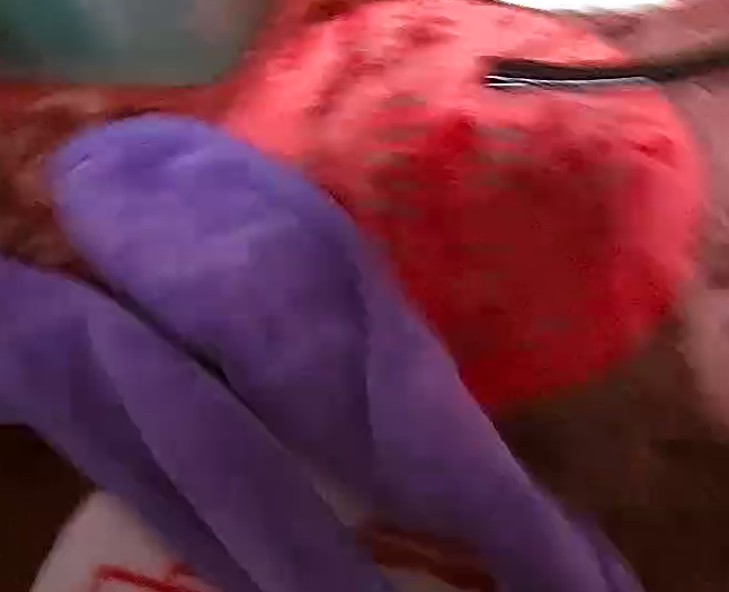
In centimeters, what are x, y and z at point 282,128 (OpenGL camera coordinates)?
(-2.8, 5.4, -26.6)

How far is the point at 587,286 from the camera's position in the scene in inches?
9.07

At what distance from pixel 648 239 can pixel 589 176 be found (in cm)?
2.7

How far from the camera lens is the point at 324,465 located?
0.21m

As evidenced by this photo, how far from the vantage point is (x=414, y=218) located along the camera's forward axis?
0.25 meters

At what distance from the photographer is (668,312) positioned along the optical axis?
0.22m

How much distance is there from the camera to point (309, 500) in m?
0.19

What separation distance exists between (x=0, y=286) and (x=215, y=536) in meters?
0.10

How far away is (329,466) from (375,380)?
0.03 metres

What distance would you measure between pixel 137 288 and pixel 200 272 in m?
0.02

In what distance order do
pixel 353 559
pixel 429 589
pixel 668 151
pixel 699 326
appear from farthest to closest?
pixel 668 151
pixel 699 326
pixel 429 589
pixel 353 559

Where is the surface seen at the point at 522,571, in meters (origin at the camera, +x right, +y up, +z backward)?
(0.033, -0.059, -0.169)

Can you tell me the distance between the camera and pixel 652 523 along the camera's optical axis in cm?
19.9

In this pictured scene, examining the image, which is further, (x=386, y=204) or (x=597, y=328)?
(x=386, y=204)

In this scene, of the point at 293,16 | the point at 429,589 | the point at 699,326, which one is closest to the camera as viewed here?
the point at 429,589

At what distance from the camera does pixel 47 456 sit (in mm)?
230

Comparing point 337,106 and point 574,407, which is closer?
point 574,407

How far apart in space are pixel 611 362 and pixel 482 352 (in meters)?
0.04

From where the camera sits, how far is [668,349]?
0.22m

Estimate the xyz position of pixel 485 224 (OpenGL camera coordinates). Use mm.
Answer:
(35, 21, -242)

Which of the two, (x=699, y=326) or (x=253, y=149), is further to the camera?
(x=253, y=149)

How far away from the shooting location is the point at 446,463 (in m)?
0.18
